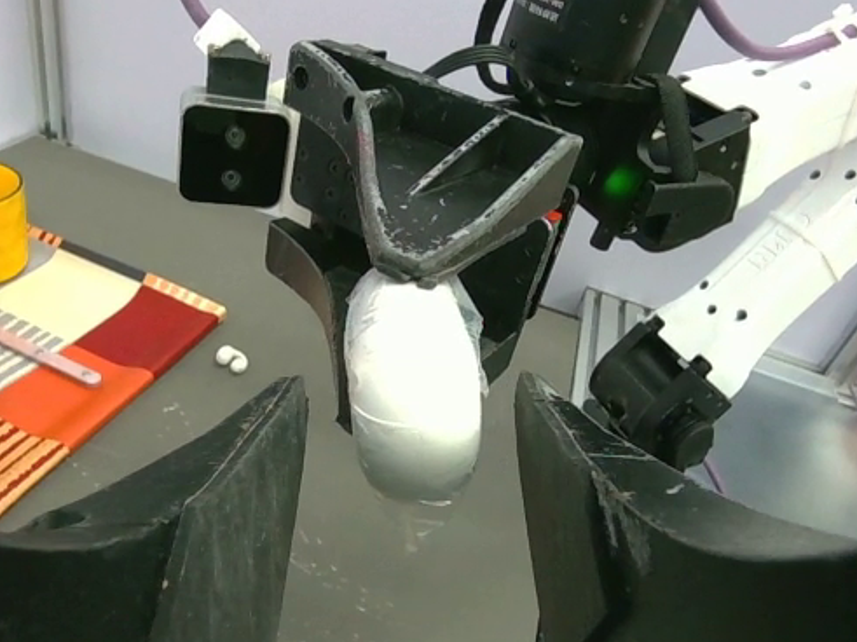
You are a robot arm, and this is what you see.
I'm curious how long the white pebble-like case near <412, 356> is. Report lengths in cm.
4.2 cm, roughly.
